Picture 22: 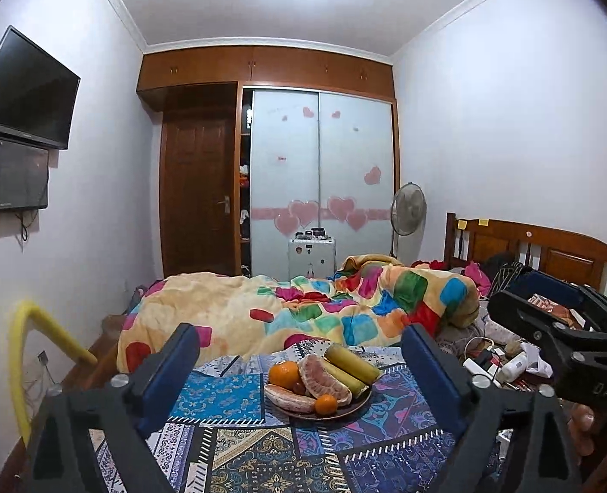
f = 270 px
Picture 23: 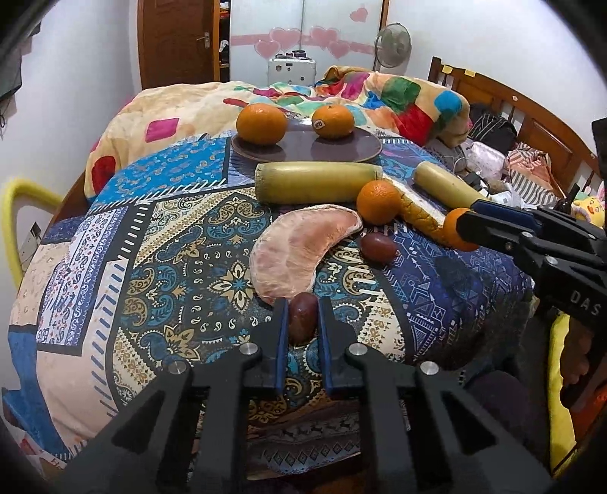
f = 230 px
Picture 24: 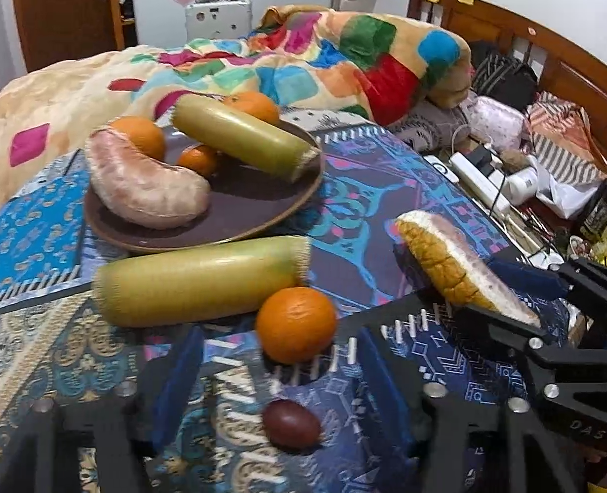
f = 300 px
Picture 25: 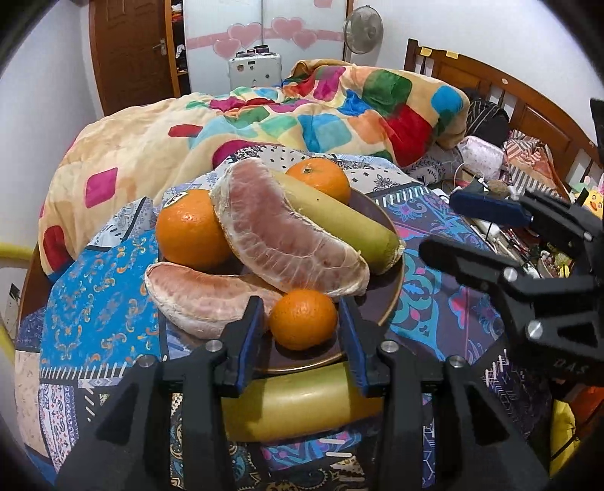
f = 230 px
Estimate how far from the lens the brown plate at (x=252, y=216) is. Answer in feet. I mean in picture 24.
approximately 0.6ft
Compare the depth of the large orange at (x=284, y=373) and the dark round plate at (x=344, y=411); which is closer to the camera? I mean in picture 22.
the dark round plate
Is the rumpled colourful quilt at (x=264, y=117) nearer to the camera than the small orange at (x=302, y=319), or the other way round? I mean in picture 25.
the small orange
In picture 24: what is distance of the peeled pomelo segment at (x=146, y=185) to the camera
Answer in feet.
approximately 0.6ft
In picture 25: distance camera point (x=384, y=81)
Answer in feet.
approximately 1.7ft
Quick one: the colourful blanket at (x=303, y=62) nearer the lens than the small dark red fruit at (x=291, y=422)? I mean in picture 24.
no
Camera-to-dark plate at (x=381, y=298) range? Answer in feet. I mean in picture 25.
approximately 0.5ft
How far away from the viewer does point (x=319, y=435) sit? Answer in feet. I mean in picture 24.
approximately 0.3ft
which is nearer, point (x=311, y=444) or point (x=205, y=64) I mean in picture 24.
point (x=311, y=444)
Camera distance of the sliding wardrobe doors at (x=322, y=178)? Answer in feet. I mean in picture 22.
approximately 7.6ft
